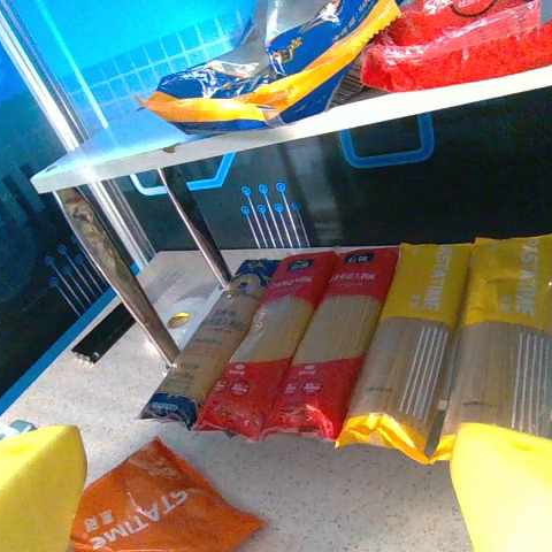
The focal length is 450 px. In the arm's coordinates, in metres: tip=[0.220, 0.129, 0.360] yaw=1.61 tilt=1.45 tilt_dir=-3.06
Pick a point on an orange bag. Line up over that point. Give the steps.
Orange bag: pixel (152, 505)
Going straight down, the gripper lands: below the image
Error right in the image ≈ -0.237 m
Error up in the image ≈ 0.206 m
Image right, in the arm's axes = (cos(yaw), sin(yaw)) = (cos(1.61), sin(1.61)) = (-0.039, 0.999)
Image up, in the arm's axes = (-sin(yaw), cos(yaw)) = (-0.999, -0.039)
Move = error right · image right + error up · image up = -0.237 · (-0.039, 0.999) + 0.206 · (-0.999, -0.039) = (-0.197, -0.245) m
New position = tip + move = (0.220, 0.129) + (-0.197, -0.245) = (0.023, -0.116) m
Length of the move = √((-0.197)² + (-0.245)²) = 0.314 m
Already lined up (within 0.02 m)? 0.314 ≥ 0.02, so no
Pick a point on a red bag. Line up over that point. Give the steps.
Red bag: pixel (319, 382)
Going straight down, the gripper lands: below the image
Error right in the image ≈ -0.029 m
Error up in the image ≈ 0.250 m
Image right, in the arm's axes = (cos(yaw), sin(yaw)) = (cos(1.61), sin(1.61)) = (-0.039, 0.999)
Image up, in the arm's axes = (-sin(yaw), cos(yaw)) = (-0.999, -0.039)
Move = error right · image right + error up · image up = -0.029 · (-0.039, 0.999) + 0.250 · (-0.999, -0.039) = (-0.249, -0.039) m
New position = tip + move = (0.220, 0.129) + (-0.249, -0.039) = (-0.029, 0.090) m
Length of the move = √((-0.249)² + (-0.039)²) = 0.252 m
Already lined up (within 0.02 m)? 0.252 ≥ 0.02, so no
